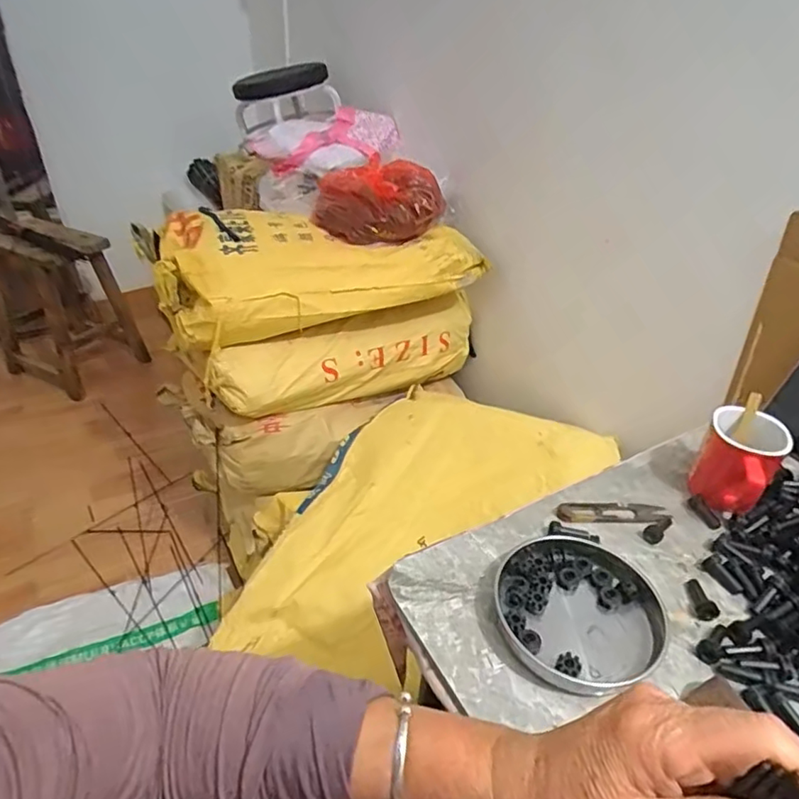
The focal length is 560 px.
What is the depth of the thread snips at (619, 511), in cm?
59.1
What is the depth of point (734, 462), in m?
0.54
